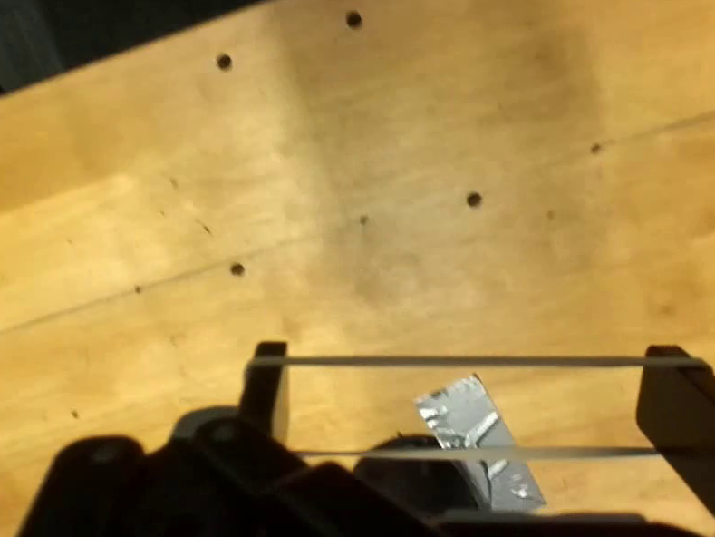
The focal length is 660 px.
In this image, is the spot at (623,129) over 7 inches away from the camera?
Answer: Yes
How far is the spot at (109,397) from me, looking through this camera?
Answer: 18.4 inches
Camera distance of the spot at (627,444)?
Answer: 18.9 inches
Need to know the nearer one: the spot at (250,422) or the spot at (686,261).
Answer: The spot at (250,422)
Checking: how far is the spot at (143,82) from my camera right now?
Answer: 14.8 inches
What's the depth of the spot at (583,297) in this frame?
Answer: 16.6 inches
